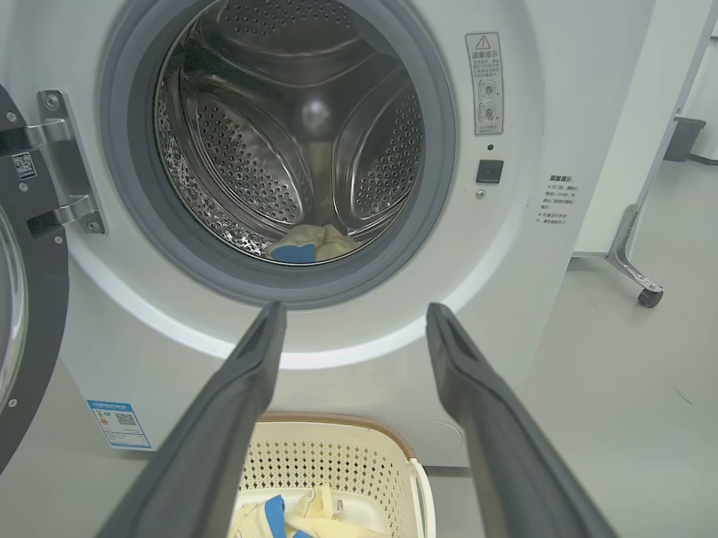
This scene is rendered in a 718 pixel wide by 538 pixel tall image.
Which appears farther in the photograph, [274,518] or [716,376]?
[716,376]

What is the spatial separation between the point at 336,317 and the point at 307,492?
282mm

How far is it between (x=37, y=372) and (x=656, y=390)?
953 millimetres

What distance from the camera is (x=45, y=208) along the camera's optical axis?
0.312 meters

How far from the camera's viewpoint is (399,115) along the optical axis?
0.620 m

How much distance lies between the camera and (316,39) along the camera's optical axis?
1.809 ft

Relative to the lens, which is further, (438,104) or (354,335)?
(354,335)

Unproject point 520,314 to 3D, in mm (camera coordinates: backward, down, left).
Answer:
(-403, 50, -176)

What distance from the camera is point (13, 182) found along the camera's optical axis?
0.925 feet

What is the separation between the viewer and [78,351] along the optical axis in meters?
0.435

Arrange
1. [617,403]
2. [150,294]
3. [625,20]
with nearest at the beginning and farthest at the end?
[625,20] < [150,294] < [617,403]

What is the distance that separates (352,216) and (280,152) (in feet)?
0.598

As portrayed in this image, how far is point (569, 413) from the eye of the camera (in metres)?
0.662

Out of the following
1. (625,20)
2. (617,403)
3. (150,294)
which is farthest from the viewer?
(617,403)

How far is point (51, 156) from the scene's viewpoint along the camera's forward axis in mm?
326

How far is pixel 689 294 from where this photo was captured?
0.948m

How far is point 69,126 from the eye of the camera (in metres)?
0.319

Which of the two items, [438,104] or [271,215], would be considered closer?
[438,104]

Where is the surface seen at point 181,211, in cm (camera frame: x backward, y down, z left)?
(-41.4, -6.5, 20.2)

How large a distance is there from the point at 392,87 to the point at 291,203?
11.12 inches

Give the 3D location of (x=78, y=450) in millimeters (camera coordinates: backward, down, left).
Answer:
(-572, 290, 448)

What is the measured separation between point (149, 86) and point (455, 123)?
0.283 metres

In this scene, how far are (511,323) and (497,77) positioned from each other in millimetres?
253
